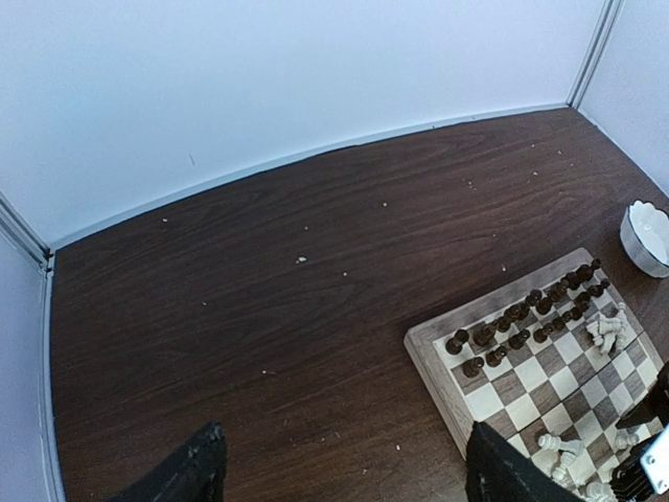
Left or right: which way must the jaws travel to line up with the pawn at pixel <454, 345>?
Answer:
Right.
How far does the hand have to reach forward to get level with the board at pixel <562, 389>? [mm]
Answer:
~159 millimeters.
With respect to the gripper, is the board located on the left or on the right?
Answer:
Right.
how much further does the gripper need to advance to be level with the pawn at pixel <454, 345>
[mm]
Answer:
~199 millimeters.
